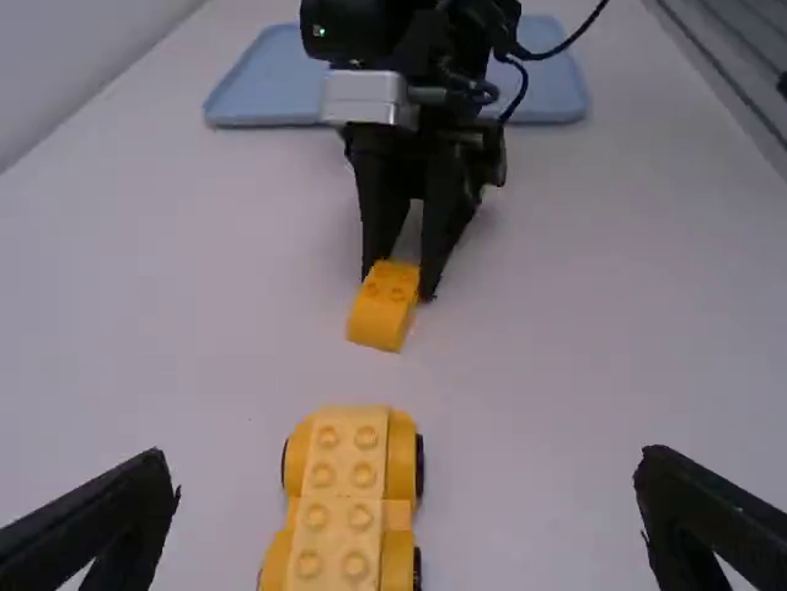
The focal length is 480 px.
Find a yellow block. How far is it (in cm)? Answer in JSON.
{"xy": [381, 317], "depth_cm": 27.1}
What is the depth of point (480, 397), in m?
0.252
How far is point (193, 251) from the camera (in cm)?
34.7
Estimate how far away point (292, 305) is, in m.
0.304
